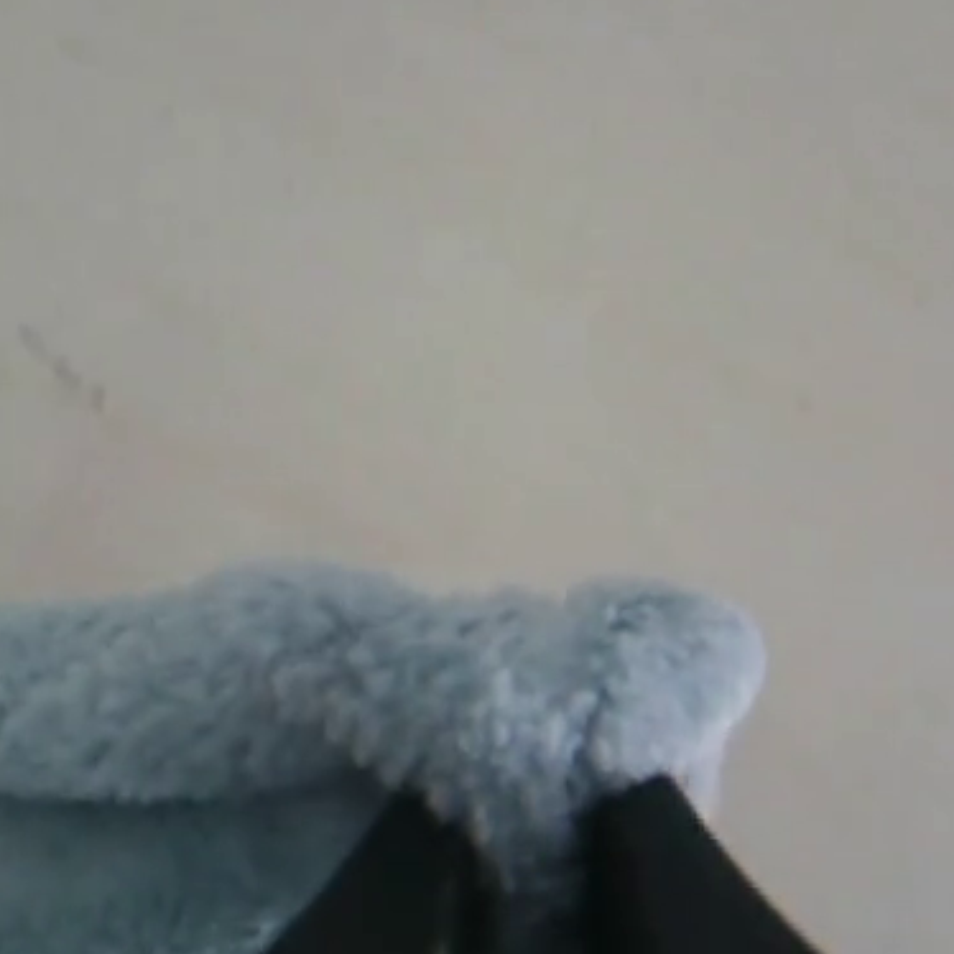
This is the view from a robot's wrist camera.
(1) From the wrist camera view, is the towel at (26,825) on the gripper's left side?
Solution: Yes.
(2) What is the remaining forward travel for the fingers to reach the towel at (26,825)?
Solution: In the gripper's forward direction, the gap from the tips to the towel at (26,825) measures 0.019 m.
